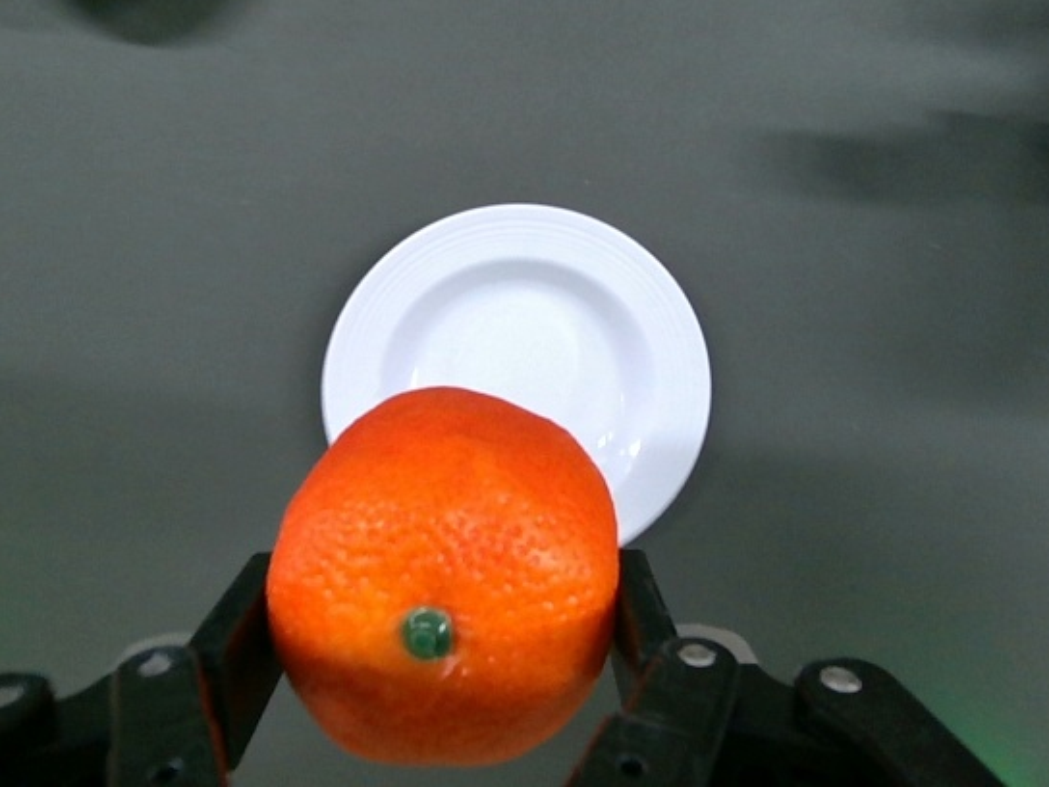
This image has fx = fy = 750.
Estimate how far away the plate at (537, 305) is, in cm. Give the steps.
Physical size ≈ 21.6 cm
Edge pixels: (354, 291), (707, 415)
Size in pixels = √((707 − 354)² + (415 − 291)²) = 374 px
Distance = focal length × physical size ÷ size in pixels = 750 × 21.6 ÷ 374 = 43.3 cm
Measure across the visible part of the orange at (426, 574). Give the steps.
Physical size ≈ 6.3 cm
Edge pixels: (273, 557), (614, 597)
Size in pixels = √((614 − 273)² + (597 − 557)²) = 343 px
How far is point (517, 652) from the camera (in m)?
0.126
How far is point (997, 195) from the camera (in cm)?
44.3
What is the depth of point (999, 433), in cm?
47.4
